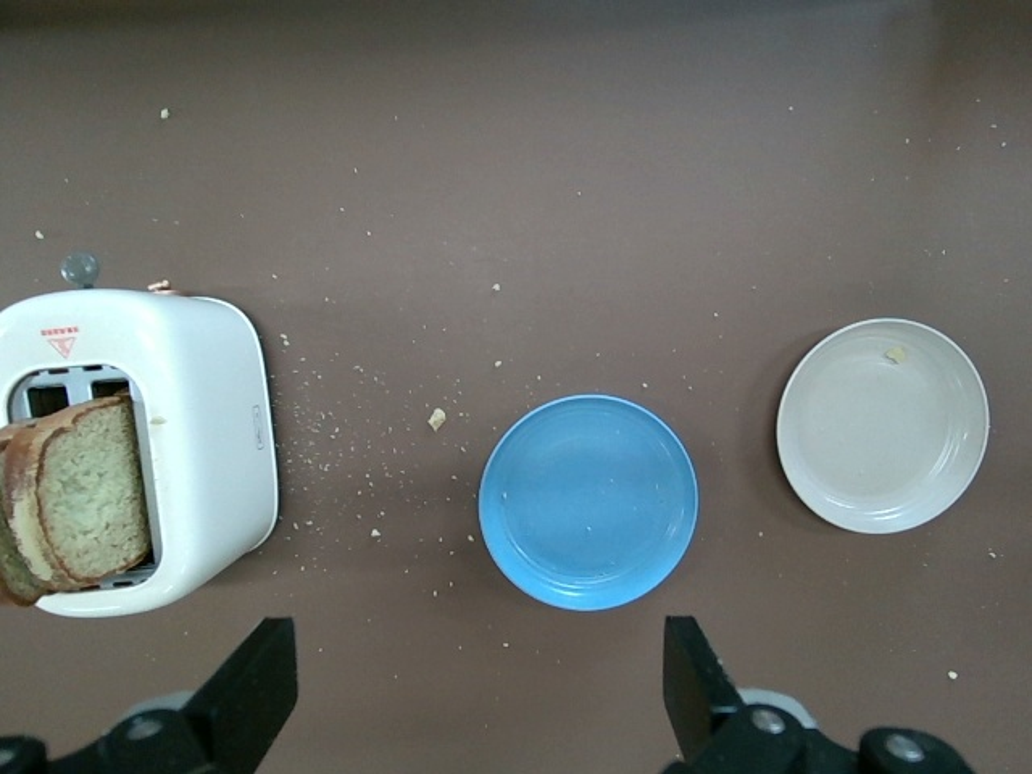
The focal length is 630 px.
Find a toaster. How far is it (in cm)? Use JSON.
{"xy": [184, 353], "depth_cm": 42.6}
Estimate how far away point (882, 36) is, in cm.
55.8
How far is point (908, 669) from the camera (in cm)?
60.4
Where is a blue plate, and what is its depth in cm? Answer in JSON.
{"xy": [589, 491], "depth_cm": 57.7}
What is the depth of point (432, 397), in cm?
57.3
